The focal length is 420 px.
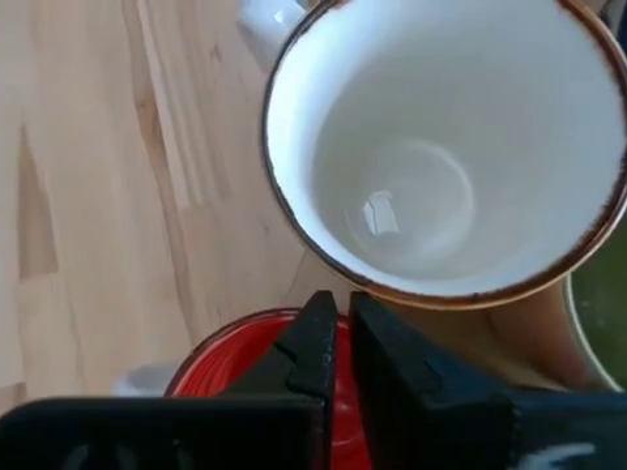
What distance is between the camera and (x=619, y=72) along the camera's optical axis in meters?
0.104

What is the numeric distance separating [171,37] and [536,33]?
0.262 metres

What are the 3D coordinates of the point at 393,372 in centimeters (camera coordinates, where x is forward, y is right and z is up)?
(6.9, 1.3, -2.3)

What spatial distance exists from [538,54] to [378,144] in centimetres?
5.0

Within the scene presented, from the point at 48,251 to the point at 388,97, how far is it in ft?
0.889

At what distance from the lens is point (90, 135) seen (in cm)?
29.9

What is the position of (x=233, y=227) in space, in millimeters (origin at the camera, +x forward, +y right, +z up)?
(279, -53, 5)

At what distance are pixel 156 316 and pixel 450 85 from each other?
23.3cm

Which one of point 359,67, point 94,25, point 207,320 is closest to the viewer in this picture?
point 359,67

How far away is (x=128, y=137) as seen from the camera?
29.5 cm

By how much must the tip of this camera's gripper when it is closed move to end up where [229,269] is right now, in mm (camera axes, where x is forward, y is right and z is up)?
(167, -64, -4)

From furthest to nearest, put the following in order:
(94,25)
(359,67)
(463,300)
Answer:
(94,25) → (359,67) → (463,300)

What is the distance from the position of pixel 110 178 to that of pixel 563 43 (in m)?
0.278

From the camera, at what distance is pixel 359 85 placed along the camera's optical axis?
12.9cm

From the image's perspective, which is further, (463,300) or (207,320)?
(207,320)

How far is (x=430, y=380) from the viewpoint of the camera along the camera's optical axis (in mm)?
62

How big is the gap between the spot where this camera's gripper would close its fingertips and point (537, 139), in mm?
71

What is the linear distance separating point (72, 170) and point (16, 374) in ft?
0.484

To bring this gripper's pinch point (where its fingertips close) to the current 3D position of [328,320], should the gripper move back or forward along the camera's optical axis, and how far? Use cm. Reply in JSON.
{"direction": "back", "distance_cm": 2.4}

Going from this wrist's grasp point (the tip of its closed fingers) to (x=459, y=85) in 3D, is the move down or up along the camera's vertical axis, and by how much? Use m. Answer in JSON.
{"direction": "up", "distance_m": 0.063}

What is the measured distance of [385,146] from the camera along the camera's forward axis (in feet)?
0.452

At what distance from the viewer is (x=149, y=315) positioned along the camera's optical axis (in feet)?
0.918

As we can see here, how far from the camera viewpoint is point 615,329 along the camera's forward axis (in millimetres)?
203

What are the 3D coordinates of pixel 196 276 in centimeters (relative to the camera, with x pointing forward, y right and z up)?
(27.9, -7.8, -2.7)

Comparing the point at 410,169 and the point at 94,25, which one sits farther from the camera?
the point at 94,25

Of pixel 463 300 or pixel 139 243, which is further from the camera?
pixel 139 243

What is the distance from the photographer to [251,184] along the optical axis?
28.0 centimetres
